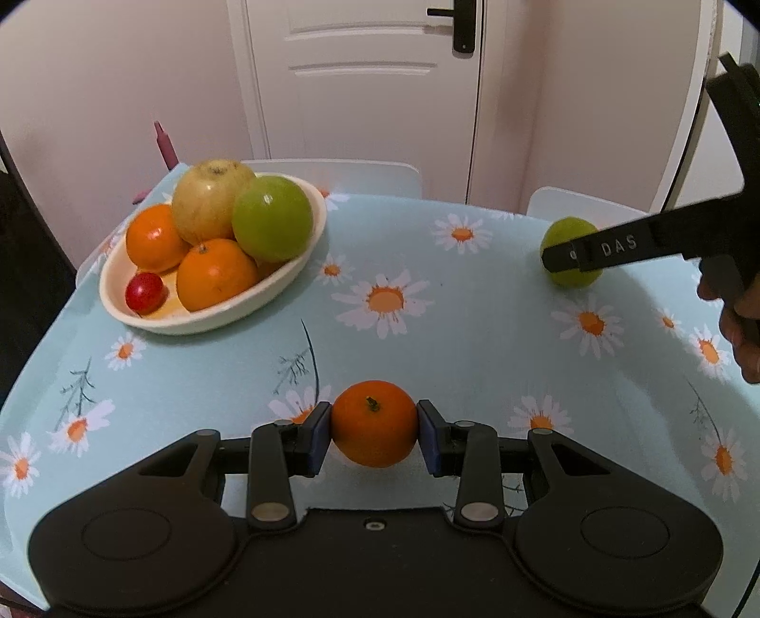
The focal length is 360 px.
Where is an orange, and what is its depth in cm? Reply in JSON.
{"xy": [374, 423], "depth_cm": 12.6}
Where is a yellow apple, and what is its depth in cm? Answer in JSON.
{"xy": [209, 200], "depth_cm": 20.9}
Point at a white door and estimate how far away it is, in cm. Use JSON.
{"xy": [371, 86], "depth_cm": 94.8}
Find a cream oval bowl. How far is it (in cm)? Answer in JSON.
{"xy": [280, 285], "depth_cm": 22.3}
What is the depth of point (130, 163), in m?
0.657
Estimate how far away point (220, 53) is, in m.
0.815
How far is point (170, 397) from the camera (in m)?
0.195
